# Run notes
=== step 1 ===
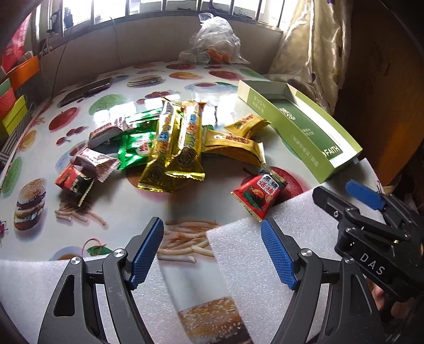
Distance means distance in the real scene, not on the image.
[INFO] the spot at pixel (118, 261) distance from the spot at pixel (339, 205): 0.159m
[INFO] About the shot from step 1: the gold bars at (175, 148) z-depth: 0.156m
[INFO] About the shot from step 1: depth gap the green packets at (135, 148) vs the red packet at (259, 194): 0.023m
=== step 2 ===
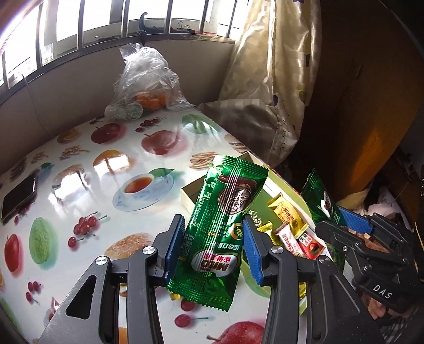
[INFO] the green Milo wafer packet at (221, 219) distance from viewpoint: 0.112m
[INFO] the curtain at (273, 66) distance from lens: 0.441m
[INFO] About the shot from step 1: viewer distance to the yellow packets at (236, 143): 0.182m
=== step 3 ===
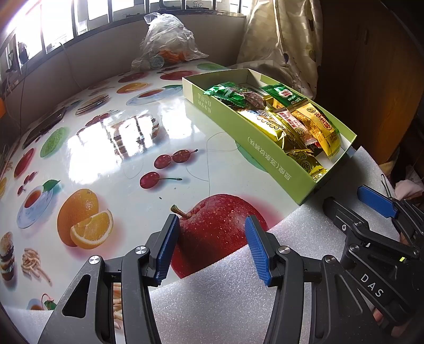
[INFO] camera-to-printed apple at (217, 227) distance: 0.124m
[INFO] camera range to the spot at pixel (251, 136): 0.154m
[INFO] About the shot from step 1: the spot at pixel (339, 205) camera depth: 0.104m
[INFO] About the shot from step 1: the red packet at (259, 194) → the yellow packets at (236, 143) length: 0.066m
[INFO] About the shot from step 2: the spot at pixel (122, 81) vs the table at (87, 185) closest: the table at (87, 185)
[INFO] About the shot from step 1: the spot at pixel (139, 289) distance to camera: 0.099m
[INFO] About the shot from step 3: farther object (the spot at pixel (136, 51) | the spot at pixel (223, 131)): the spot at pixel (136, 51)
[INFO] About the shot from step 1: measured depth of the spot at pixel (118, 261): 0.063m
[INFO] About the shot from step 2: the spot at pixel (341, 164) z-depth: 0.668m
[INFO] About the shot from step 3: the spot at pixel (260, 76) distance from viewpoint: 0.256m
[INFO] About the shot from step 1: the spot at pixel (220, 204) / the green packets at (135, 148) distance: 0.117m
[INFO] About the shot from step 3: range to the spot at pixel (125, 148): 0.177m
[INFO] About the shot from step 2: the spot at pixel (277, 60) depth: 0.429m
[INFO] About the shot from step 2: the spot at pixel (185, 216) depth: 0.233m
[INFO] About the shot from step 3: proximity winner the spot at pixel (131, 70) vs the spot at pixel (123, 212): the spot at pixel (123, 212)
